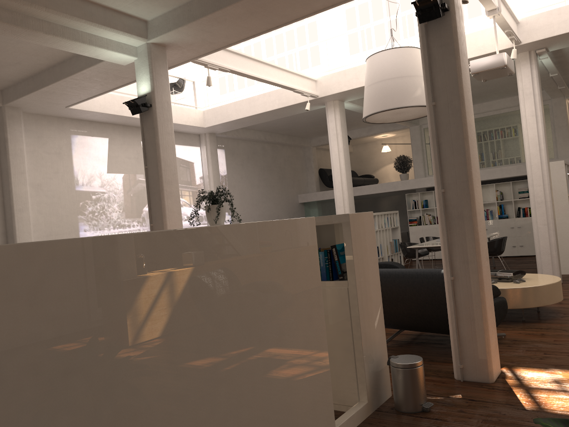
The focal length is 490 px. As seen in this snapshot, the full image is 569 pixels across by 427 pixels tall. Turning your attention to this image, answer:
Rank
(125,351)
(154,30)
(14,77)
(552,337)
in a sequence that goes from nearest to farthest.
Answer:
(125,351) → (552,337) → (154,30) → (14,77)

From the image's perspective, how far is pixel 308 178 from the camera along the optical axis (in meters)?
21.2

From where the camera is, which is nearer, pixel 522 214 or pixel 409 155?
pixel 522 214

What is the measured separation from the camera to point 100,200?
12.8m

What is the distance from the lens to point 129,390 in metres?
2.52

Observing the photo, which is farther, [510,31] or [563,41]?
[563,41]

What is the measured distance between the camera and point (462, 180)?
5228mm

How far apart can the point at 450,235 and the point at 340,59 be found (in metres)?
9.27

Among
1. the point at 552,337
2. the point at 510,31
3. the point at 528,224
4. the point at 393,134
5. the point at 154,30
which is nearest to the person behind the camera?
the point at 552,337

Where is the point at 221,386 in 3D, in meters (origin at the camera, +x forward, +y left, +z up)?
(3.07, 0.39, -1.08)

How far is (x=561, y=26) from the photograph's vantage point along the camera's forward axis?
9.51m

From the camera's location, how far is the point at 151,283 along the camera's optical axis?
2.70 meters

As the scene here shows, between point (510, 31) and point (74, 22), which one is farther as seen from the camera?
point (510, 31)

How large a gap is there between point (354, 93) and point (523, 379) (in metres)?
8.85

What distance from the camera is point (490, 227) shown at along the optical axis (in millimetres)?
16653

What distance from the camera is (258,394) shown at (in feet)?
11.0

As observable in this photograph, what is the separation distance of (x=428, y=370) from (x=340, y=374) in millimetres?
1537

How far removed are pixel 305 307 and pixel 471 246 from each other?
225cm

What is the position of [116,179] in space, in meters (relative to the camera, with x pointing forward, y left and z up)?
(13.28, 4.53, 0.91)

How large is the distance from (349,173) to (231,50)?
4952mm

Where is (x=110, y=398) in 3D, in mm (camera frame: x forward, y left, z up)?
(2433, 857, -912)

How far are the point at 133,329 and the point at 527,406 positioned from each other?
148 inches

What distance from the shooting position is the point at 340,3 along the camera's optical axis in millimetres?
7188
